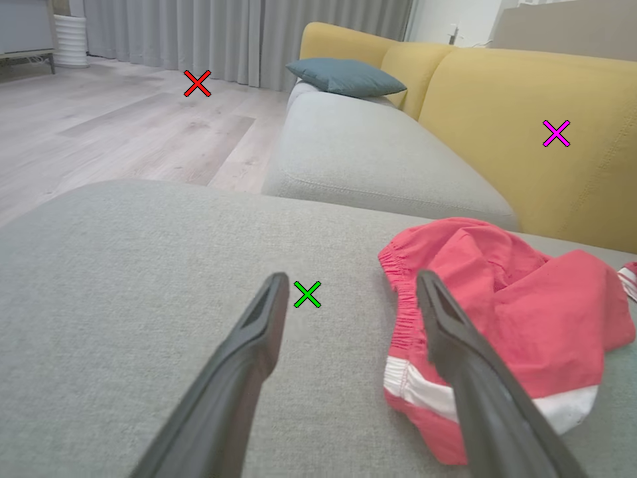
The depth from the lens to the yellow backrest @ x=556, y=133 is 26 inches.
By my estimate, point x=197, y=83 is 120 inches from the camera.
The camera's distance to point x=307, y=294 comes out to 11 inches.
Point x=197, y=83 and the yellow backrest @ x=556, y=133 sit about 122 inches from each other.
